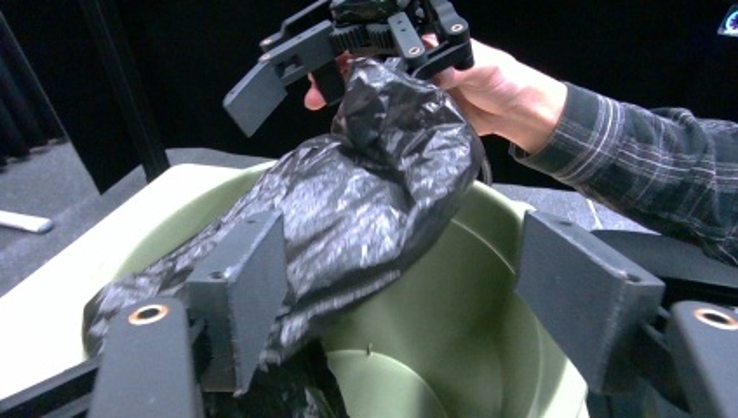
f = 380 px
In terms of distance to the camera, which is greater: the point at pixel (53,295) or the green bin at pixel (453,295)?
the point at pixel (53,295)
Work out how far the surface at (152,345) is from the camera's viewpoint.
5.4 centimeters
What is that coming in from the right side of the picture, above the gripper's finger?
It is a person's arm in a dark plaid sleeve.
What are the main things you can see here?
Green bin, black bag, grippers, hand, plaid sleeve
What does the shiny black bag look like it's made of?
Thin plastic
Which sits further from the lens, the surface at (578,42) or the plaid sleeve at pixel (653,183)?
the surface at (578,42)
